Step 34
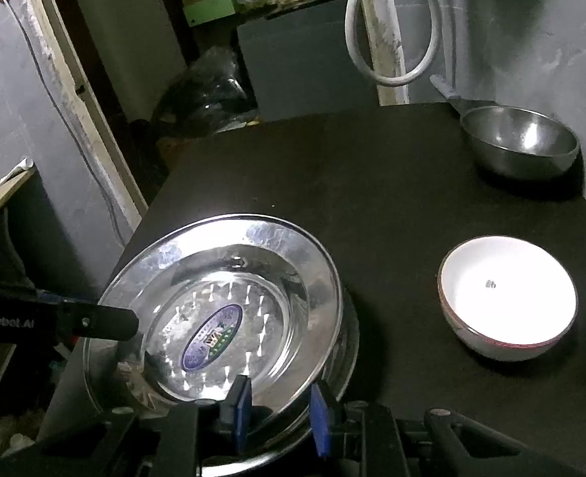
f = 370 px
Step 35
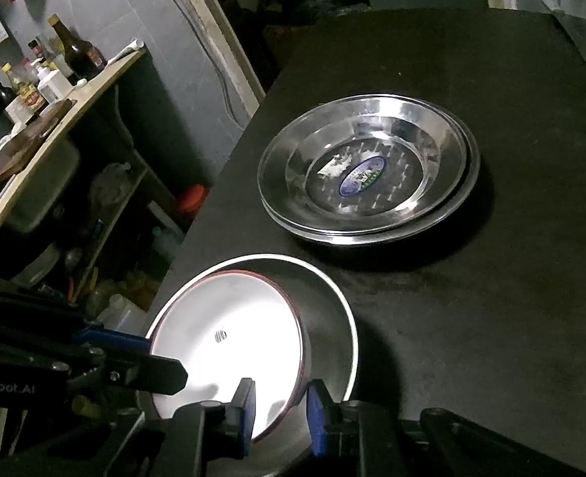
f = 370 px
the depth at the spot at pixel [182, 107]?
1.156 meters
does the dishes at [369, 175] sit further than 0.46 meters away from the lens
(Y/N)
N
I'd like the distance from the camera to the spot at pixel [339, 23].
0.555 meters
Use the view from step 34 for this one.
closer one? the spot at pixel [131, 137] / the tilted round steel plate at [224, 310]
the tilted round steel plate at [224, 310]
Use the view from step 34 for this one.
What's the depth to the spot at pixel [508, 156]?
0.275 meters
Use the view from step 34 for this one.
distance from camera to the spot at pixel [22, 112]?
0.779 meters
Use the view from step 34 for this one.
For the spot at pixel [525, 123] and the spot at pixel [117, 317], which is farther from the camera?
the spot at pixel [525, 123]
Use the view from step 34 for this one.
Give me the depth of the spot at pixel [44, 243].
1.048 meters
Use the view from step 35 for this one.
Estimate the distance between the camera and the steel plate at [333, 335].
0.166 meters
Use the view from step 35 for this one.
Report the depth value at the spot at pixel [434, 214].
0.224 meters
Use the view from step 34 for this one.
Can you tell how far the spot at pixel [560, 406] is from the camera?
0.157 meters
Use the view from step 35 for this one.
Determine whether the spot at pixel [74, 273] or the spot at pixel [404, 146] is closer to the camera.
the spot at pixel [404, 146]
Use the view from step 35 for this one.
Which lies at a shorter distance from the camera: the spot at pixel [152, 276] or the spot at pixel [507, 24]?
the spot at pixel [507, 24]
